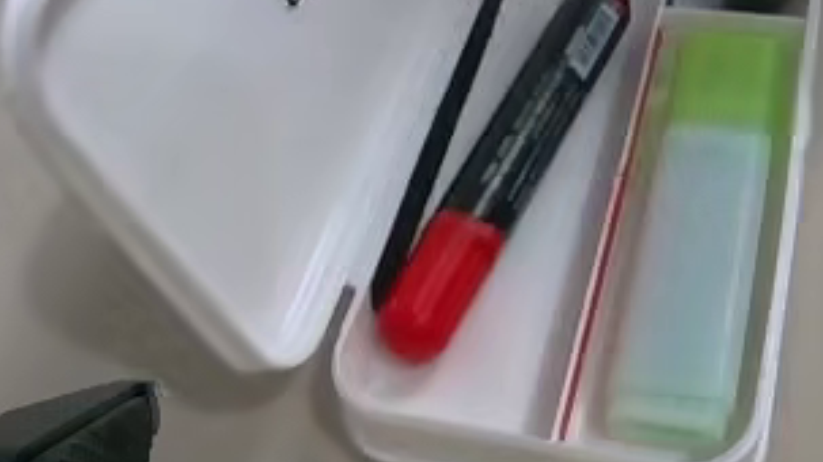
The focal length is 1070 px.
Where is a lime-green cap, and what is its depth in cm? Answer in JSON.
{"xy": [732, 74], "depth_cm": 25.6}
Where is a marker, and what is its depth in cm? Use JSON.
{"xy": [495, 183], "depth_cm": 23.9}
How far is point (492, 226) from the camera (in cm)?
23.4
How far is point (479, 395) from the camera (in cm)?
22.3
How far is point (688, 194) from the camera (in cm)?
24.0
